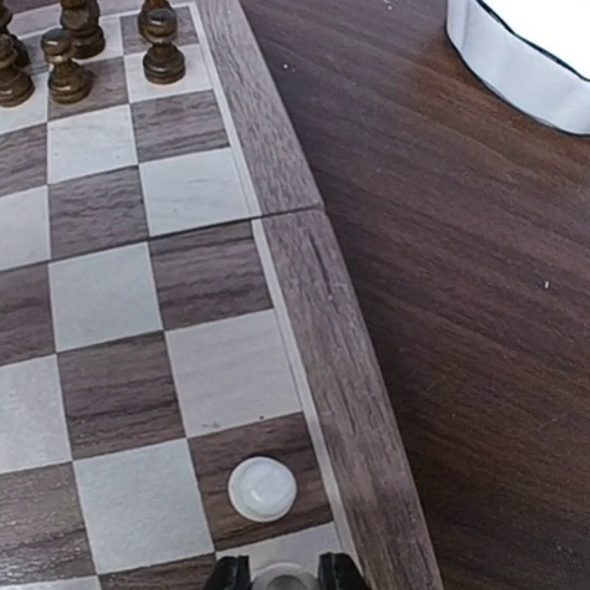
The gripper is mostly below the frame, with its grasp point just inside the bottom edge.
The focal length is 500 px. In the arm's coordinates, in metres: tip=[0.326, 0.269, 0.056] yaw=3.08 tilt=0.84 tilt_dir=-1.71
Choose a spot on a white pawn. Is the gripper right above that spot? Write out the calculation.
White pawn: pixel (262, 489)
Where the gripper would land: (284, 578)
Error right in the picture: about -0.004 m
Error up in the picture: about 0.020 m
Picture right, in the arm's axes = (cos(yaw), sin(yaw)) = (cos(3.08), sin(3.08)) = (-0.998, 0.062)
Picture up, in the arm's axes = (-sin(yaw), cos(yaw)) = (-0.062, -0.998)
Move = error right * picture right + error up * picture up = -0.004 * (-0.998, 0.062) + 0.020 * (-0.062, -0.998) = (0.003, -0.020) m
New position = tip + move = (0.326, 0.269) + (0.003, -0.020) = (0.329, 0.249) m
Distance to move = sqrt(0.003^2 + (-0.020)^2) = 0.02022 m
Lined up (within 0.02 m)? 0.02022 >= 0.02, so no
